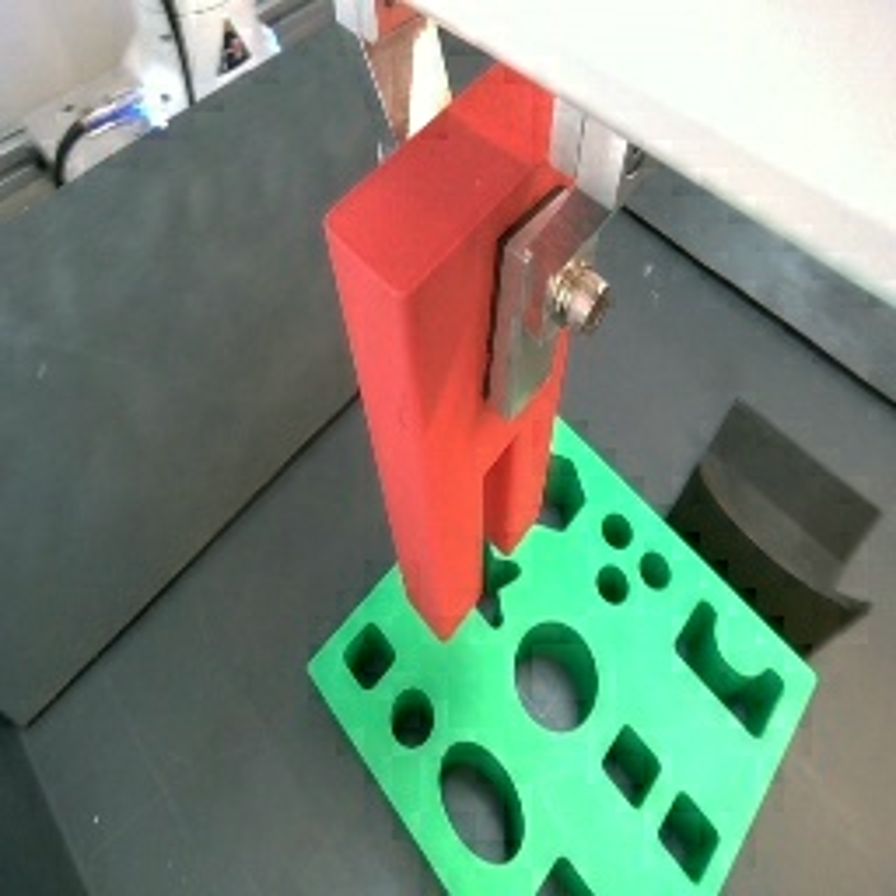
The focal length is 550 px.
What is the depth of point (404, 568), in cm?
21.5
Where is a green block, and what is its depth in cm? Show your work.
Position in the image: (687, 708)
Edges: (427, 858), (712, 574)
Apparent size = √((712 - 427)² + (858 - 574)²) = 402 px
Physical size ≈ 22.8 cm
Distance = focal length × physical size / apparent size = 550 × 22.8 / 402 = 31.2 cm
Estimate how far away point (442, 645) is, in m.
0.347
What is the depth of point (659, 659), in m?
0.343
